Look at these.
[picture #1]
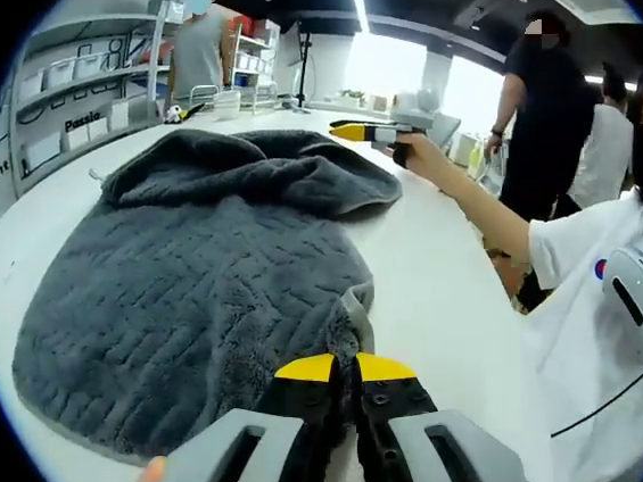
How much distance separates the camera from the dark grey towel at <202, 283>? It's about 150 mm away.
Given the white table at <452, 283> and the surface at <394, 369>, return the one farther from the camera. The white table at <452, 283> is further.
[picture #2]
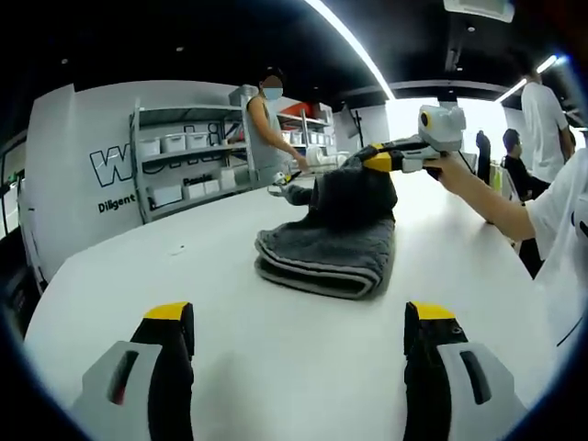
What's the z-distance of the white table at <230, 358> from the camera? 118 mm, roughly.
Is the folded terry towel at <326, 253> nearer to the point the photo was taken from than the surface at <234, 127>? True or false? True
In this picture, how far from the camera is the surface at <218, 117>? Close to 2470 mm.
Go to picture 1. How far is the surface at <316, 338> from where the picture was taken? About 124 mm from the camera.
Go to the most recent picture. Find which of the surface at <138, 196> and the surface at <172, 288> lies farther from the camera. I'd go with the surface at <138, 196>.
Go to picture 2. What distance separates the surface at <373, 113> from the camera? About 5248 mm from the camera.
